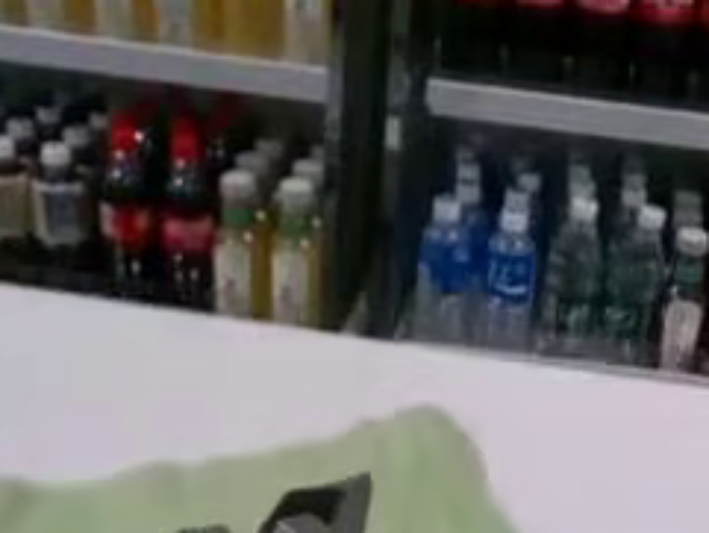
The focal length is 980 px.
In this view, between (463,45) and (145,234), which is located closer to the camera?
(463,45)

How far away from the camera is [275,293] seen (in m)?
1.252

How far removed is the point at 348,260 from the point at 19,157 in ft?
1.416

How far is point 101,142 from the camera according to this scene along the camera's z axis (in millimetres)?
1308

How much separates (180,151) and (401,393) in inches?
34.83

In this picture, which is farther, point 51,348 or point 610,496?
point 51,348

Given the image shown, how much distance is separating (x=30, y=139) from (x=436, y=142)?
1.653 feet

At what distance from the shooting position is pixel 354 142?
1.068 m

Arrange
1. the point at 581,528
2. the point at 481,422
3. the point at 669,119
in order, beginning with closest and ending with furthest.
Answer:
the point at 581,528, the point at 481,422, the point at 669,119

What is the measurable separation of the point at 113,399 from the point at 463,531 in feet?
0.482

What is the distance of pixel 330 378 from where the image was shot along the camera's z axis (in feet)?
1.335

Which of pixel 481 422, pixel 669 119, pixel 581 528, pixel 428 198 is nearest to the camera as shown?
pixel 581 528

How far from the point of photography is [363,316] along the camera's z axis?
1.182 meters

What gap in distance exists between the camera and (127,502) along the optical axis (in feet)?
1.102

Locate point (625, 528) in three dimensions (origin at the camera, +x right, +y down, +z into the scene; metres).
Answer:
(0.093, 0.091, 0.325)

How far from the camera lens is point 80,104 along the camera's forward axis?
56.23 inches

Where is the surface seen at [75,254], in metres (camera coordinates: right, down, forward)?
(-0.336, -0.014, 1.298)

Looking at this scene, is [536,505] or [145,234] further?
[145,234]

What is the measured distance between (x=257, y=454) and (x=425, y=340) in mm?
865

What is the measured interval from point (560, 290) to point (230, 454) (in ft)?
2.815

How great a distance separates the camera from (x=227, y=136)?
1306mm

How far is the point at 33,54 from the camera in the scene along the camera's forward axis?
46.64 inches

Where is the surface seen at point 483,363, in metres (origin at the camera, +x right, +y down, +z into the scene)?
(0.057, 0.042, 0.420)
